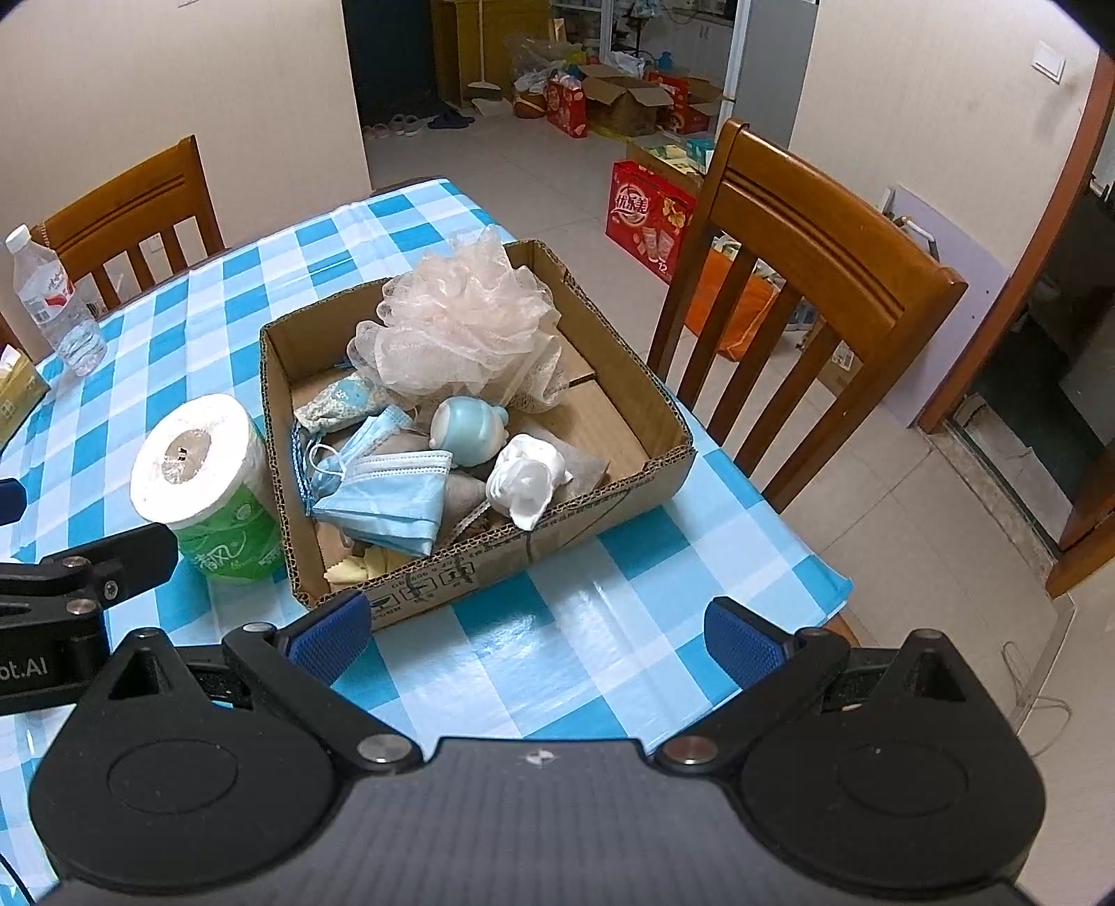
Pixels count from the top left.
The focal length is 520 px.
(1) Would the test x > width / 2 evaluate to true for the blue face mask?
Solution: No
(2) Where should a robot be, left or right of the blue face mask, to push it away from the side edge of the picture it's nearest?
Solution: Left
